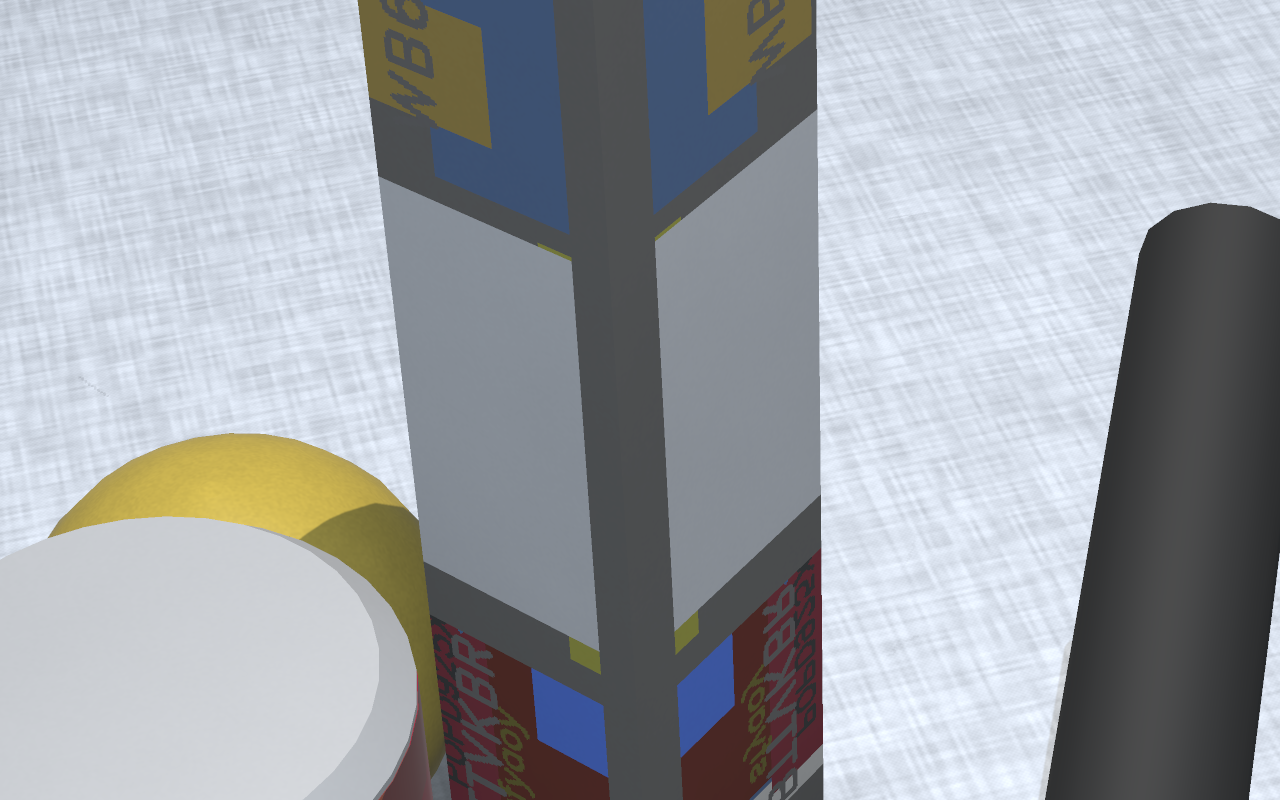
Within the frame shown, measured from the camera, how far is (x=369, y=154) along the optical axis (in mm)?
663

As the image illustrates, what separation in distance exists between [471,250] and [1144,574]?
10.3 cm

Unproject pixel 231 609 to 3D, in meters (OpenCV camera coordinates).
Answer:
(-0.049, 0.025, 0.380)

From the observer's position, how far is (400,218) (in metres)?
0.42

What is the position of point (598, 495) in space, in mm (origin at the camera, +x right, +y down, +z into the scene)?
(-6, 13, 426)

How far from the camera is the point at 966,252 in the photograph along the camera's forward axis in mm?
628

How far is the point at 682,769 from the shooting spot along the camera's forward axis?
0.47 meters

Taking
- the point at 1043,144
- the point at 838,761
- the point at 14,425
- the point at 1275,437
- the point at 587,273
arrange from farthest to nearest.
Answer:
the point at 1043,144, the point at 14,425, the point at 838,761, the point at 587,273, the point at 1275,437

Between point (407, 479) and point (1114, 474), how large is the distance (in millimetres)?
230

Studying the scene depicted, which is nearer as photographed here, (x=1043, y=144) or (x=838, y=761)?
(x=838, y=761)

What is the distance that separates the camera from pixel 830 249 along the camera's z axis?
631mm

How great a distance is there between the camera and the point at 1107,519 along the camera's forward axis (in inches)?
14.58

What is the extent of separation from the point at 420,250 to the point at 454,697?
0.09 m

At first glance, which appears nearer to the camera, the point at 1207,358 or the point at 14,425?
the point at 1207,358

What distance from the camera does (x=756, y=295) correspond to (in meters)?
0.43

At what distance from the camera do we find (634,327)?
0.41 m

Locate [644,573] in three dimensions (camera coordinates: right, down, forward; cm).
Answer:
(0.1, 2.4, 43.5)

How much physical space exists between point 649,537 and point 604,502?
10 millimetres

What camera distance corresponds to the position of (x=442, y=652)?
0.47 m

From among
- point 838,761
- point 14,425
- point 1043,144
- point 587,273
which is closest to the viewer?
point 587,273

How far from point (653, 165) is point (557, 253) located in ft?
0.06

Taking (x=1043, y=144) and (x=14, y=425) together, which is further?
(x=1043, y=144)

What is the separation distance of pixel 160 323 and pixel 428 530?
0.18 meters
